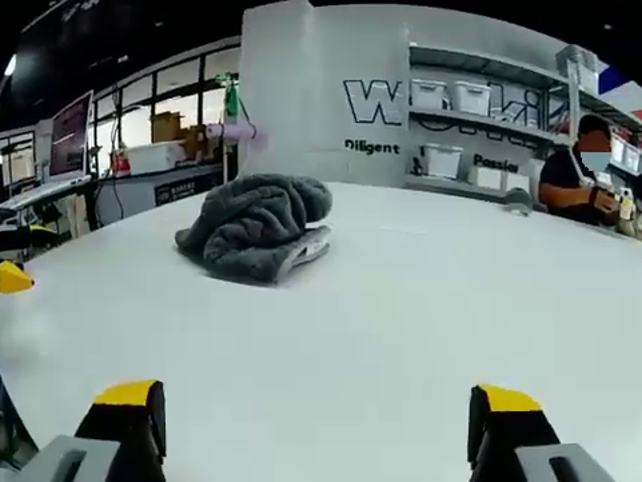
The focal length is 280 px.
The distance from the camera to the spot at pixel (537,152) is 7 feet.
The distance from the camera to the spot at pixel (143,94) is 12 feet.
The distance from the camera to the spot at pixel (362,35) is 7 feet.
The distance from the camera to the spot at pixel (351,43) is 8 feet.
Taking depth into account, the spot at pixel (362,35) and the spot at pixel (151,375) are 10 feet apart.
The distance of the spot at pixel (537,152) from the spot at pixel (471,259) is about 9 feet.
